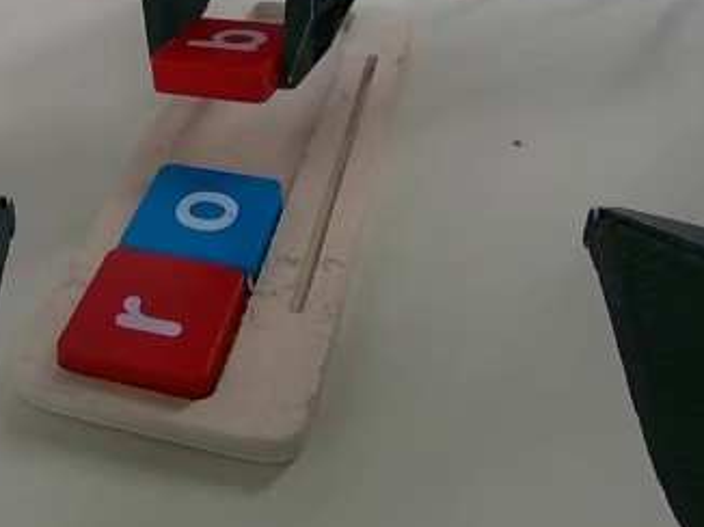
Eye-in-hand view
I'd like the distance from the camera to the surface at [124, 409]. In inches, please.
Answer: approximately 5.8 in
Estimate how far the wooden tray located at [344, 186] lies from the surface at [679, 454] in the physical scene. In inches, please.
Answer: approximately 4.7 in
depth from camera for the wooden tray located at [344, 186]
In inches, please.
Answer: approximately 7.8 in
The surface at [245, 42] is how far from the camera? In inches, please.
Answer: approximately 8.0 in
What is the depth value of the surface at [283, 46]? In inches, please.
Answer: approximately 8.0 in
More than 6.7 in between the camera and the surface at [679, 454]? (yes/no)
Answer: no
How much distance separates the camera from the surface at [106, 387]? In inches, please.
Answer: approximately 5.9 in
